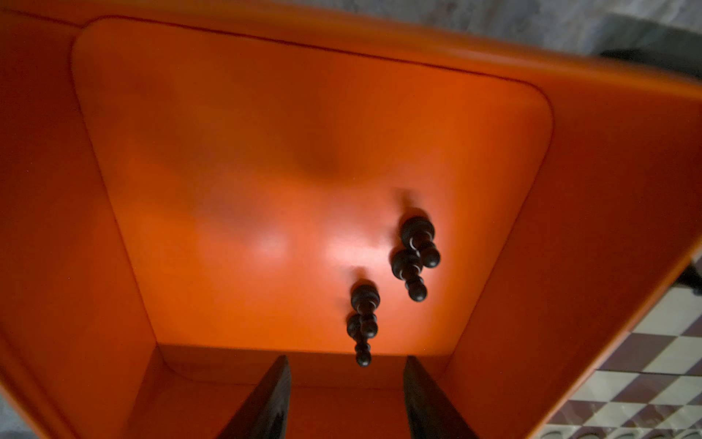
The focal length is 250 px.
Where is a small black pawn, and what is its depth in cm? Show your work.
Pixel: (418, 232)
Endpoints: (414, 216), (424, 266)
Size in pixels = sqrt((424 - 414)^2 + (266 - 216)^2) = 51 px
Physical size: about 2.2 cm
Depth = focal length * physical size / size in pixels = 250 * 2.2 / 51 = 10.8 cm
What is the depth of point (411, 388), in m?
0.08
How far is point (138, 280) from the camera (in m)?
0.12
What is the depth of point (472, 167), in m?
0.10
